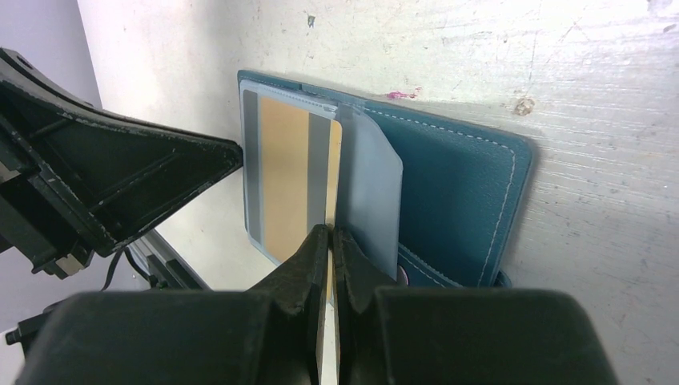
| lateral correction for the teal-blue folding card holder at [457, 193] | 0.041 metres to the right |
